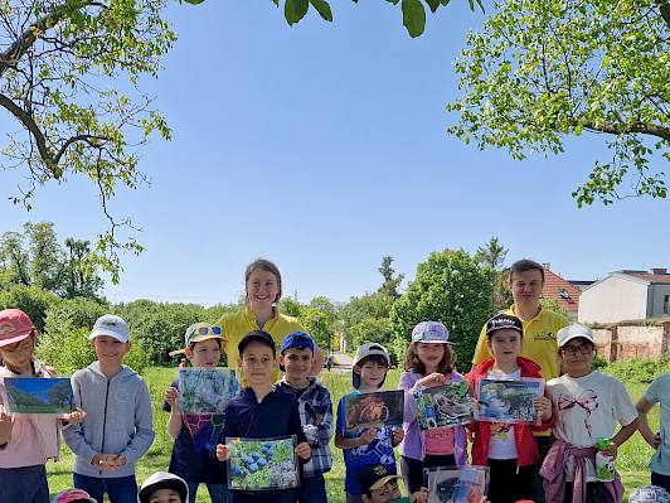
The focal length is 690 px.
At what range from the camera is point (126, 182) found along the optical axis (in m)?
10.2

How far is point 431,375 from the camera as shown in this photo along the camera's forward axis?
482cm

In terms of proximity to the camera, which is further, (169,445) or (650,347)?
(650,347)

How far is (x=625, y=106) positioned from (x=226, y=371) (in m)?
7.98

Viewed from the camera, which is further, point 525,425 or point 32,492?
point 525,425

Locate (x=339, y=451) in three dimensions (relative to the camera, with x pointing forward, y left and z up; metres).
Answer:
(11.30, -0.06, -3.28)

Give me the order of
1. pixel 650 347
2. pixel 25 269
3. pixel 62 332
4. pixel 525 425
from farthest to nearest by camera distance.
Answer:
1. pixel 25 269
2. pixel 650 347
3. pixel 62 332
4. pixel 525 425

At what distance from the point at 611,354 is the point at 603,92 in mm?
27452

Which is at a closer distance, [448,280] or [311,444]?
[311,444]

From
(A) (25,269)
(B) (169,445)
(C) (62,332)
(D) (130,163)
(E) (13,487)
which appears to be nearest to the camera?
(E) (13,487)

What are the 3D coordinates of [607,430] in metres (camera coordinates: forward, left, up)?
(4.88, -1.87, -1.23)

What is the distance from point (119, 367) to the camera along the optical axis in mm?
4557

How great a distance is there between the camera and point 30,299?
54.5 m

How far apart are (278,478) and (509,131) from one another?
8374 mm

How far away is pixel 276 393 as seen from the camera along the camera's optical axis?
167 inches

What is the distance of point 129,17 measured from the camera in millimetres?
8165

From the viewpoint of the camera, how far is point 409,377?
5011 mm

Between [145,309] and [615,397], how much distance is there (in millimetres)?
47638

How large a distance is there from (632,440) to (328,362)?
34.6 ft

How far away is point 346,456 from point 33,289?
5938 cm

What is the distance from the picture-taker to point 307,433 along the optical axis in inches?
170

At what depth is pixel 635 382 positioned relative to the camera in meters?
28.3

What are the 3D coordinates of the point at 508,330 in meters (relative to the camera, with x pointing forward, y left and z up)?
(4.87, -1.19, -0.55)
